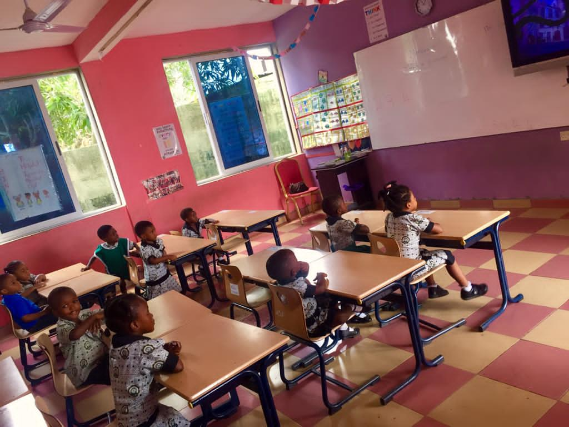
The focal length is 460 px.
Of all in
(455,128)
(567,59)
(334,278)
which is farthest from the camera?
(455,128)

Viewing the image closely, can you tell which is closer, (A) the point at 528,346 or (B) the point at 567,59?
(A) the point at 528,346

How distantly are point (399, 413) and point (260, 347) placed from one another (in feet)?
2.88

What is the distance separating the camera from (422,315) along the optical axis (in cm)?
314

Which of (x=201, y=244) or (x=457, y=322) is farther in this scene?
(x=201, y=244)

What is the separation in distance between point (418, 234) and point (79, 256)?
167 inches

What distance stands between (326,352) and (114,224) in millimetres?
3676

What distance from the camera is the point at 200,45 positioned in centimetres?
643

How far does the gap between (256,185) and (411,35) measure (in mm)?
3010

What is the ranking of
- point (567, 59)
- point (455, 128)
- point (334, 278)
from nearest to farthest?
point (334, 278)
point (567, 59)
point (455, 128)

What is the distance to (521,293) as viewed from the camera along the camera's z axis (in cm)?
308

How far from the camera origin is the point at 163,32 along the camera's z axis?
19.8ft

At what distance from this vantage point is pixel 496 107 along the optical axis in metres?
4.63

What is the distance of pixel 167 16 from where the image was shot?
538cm

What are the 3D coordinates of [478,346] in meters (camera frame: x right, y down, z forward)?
(1.11, 0.76, 2.61)

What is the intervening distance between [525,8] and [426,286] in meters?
2.54

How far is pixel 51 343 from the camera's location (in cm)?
261

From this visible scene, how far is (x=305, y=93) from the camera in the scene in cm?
695

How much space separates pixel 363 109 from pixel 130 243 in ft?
11.3

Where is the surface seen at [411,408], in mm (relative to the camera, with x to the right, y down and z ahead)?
(632, 969, 2266)

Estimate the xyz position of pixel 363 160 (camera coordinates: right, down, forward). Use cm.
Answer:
(111, -75, 641)

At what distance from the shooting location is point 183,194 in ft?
20.4

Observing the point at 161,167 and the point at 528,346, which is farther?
the point at 161,167
